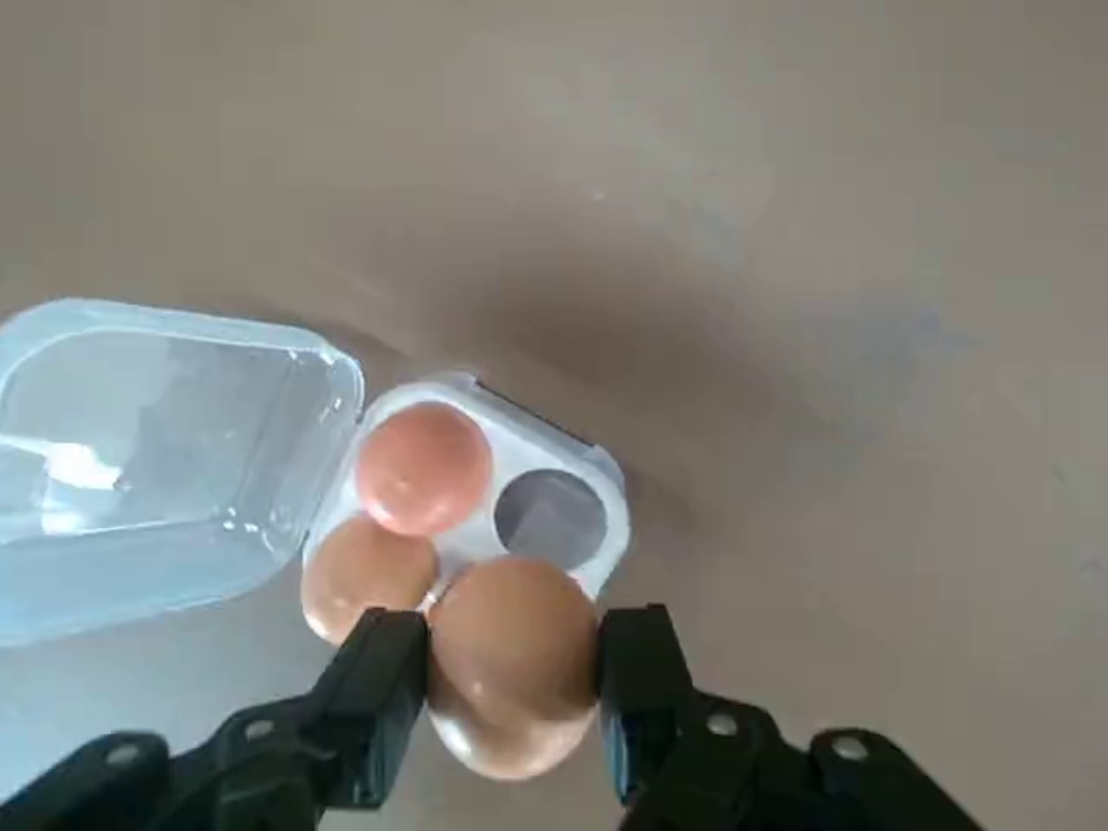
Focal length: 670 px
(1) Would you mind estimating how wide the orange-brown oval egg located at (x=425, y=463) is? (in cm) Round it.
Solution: It's about 5 cm across.
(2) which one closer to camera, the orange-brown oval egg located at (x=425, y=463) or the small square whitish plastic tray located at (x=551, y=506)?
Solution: The orange-brown oval egg.
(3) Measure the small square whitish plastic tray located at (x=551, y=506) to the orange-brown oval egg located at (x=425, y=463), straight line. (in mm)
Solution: It comes to 71 mm.
